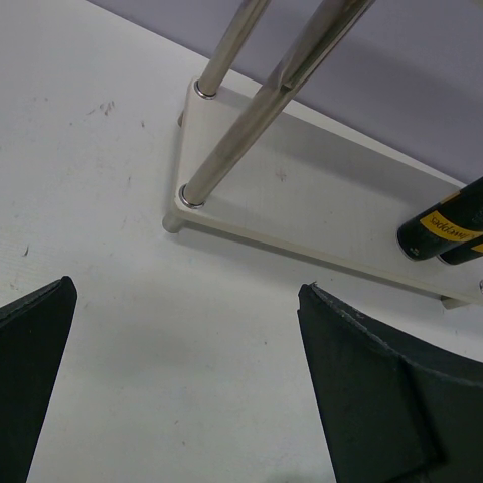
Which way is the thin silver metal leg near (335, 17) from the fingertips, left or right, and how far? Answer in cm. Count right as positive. 8.1
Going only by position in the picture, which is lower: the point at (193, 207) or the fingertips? the fingertips
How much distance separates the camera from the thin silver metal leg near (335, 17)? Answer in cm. 22.3
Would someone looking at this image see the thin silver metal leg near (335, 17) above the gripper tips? yes
